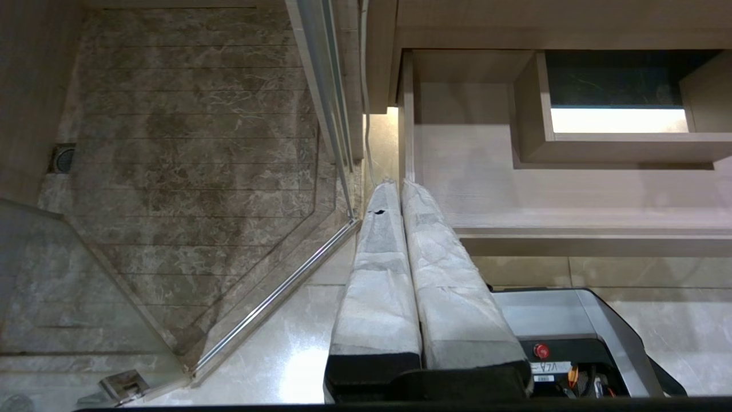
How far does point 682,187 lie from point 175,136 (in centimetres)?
131.5

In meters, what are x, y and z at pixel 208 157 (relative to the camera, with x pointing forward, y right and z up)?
(1.084, -0.466, 0.170)

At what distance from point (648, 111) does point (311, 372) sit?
105.8cm

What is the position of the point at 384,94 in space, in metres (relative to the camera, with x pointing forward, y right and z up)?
(0.804, 0.042, 0.264)

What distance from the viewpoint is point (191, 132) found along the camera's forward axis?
1.11 metres

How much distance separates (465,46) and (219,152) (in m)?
0.76

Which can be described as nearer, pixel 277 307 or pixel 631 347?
pixel 631 347

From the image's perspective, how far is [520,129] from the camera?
2.651 ft

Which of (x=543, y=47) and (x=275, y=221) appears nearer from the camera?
(x=543, y=47)

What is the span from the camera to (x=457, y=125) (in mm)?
824

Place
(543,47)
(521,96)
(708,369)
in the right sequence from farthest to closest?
(708,369)
(521,96)
(543,47)

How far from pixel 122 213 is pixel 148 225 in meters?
0.09

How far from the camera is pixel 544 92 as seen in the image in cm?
71.2

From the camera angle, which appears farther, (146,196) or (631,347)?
(146,196)

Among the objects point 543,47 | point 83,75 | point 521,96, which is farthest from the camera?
point 83,75

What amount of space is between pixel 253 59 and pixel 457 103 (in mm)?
705

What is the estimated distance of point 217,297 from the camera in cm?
98.0

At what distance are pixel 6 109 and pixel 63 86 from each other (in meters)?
0.20

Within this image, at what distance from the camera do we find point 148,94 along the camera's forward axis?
1146 mm

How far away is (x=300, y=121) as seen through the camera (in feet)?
3.64

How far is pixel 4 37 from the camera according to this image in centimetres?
99.7

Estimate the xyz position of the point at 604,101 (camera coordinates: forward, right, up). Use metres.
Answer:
(0.880, 0.580, 0.274)

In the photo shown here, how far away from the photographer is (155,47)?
1191 millimetres
